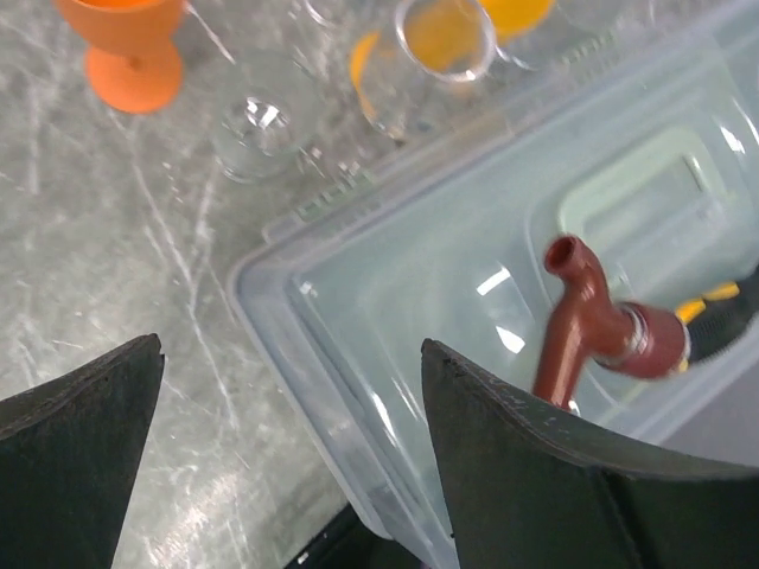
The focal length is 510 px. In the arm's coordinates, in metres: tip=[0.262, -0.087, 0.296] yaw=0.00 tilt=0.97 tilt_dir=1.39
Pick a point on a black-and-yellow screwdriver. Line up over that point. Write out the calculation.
Black-and-yellow screwdriver: pixel (718, 314)
Where the gripper would land: (217, 327)
Offset right in the picture ≈ 0.242 m
Offset up in the picture ≈ 0.013 m
Picture right, in the arm's axes = (cos(yaw), sin(yaw)) = (cos(0.00), sin(0.00)) = (1.000, 0.000)
Picture up, in the arm's axes = (-sin(yaw), cos(yaw)) = (0.000, 1.000)
Move = offset right * picture right + offset up * picture up = 0.242 * (1.000, 0.000) + 0.013 * (0.000, 1.000) = (0.242, 0.013) m
Target = tip + move = (0.262, -0.087) + (0.242, 0.013) = (0.504, -0.074) m
Distance to move = sqrt(0.242^2 + 0.013^2) = 0.242 m
Lined up already (within 0.02 m)? 0.242 >= 0.02, so no
